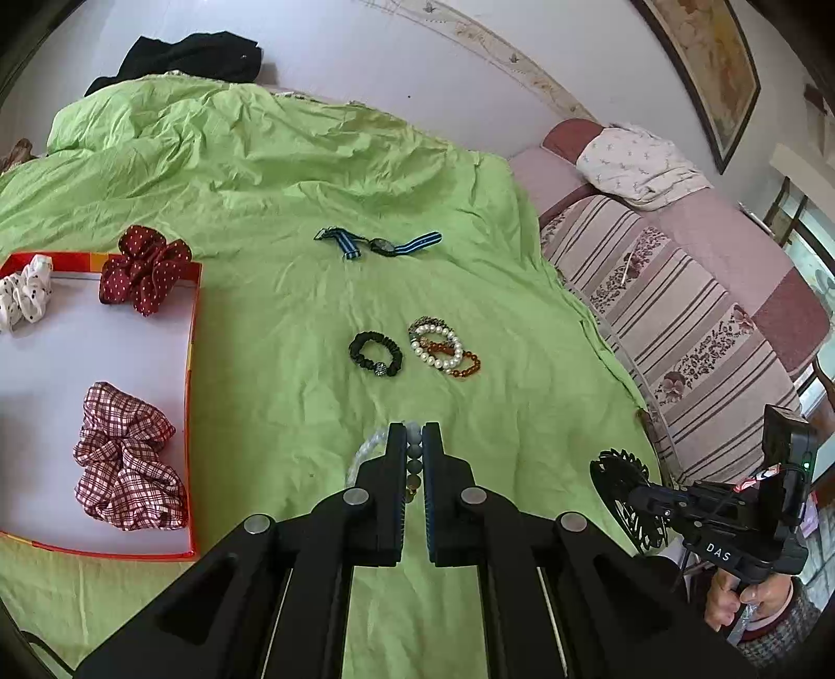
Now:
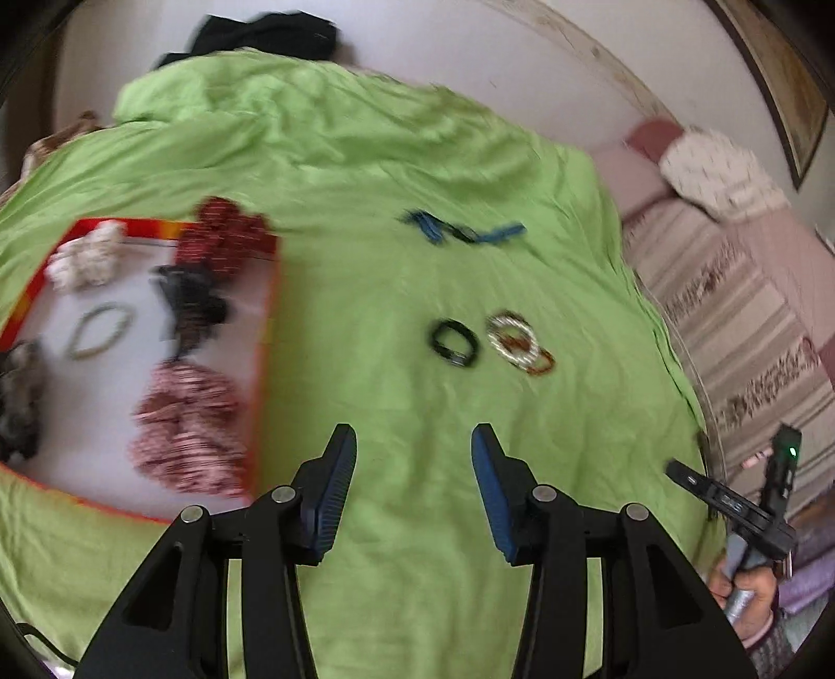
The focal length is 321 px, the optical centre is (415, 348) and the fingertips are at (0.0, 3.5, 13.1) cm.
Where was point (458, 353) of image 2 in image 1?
[382, 364]
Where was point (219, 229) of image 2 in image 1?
[139, 258]
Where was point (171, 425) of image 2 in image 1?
[110, 463]
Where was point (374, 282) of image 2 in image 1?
[295, 302]
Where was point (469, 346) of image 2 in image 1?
[392, 355]
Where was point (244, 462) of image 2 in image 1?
[179, 493]
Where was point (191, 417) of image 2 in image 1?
[127, 454]
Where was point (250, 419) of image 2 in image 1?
[182, 449]
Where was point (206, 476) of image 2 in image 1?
[147, 511]
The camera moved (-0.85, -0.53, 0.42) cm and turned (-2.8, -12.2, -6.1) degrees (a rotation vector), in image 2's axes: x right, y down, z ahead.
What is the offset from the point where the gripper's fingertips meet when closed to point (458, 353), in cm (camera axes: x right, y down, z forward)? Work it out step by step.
Match in image 1: (382, 364)
Lens distortion: small
Corrected for the turn = (382, 364) rotated by (2.8, 12.2, 6.1) degrees = (450, 348)
Shift in x = 450 - 458 = -8 px, too small to triangulate
Depth ≈ 31.0 cm
Right of the camera = (x - centre x) * depth / focal length = (458 - 415) * 31.0 / 321 = 4.2 cm
Down from the camera = (y - centre y) * depth / focal length = (353 - 348) * 31.0 / 321 = 0.5 cm
Offset = (right, down, depth) - fingertips = (4.2, 0.5, 31.0) - (0.0, 3.5, 13.1) = (4.2, -3.0, 17.9) cm
Is that point where the fingertips would close? no
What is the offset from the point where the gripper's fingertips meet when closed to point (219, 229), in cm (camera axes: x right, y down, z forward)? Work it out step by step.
Match in image 1: (139, 258)
Lens distortion: too large to triangulate
Depth ≈ 22.8 cm
Right of the camera ≈ -17.1 cm
Down from the camera ≈ -10.5 cm
Offset = (right, down, depth) - fingertips = (-17.1, -10.5, 22.8) - (0.0, 3.5, 13.1) = (-17.1, -14.0, 9.7) cm
Is that point where the fingertips would close? no
